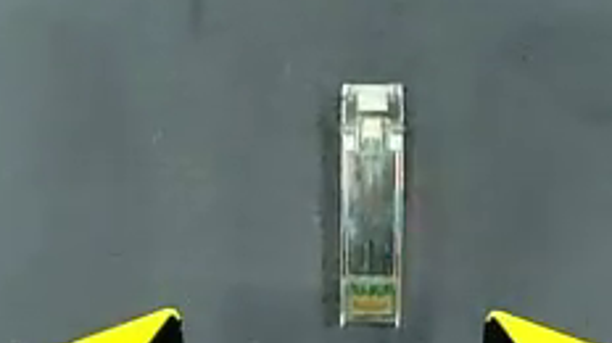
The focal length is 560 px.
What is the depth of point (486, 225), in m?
0.131
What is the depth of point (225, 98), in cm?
13.7
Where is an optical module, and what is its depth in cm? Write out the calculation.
Position in the image: (370, 204)
Opposite edges: (370, 85), (370, 325)
Apparent size = 325 - 85 = 240 px
Real size ~ 5.8 cm
Distance from the camera = focal length * real size / apparent size = 560 * 5.8 / 240 = 13.5 cm
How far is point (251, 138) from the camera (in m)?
0.136
